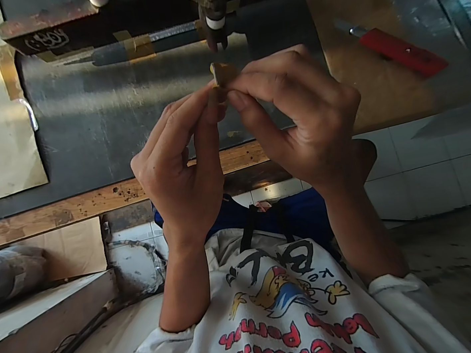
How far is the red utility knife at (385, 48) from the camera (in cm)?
30.3
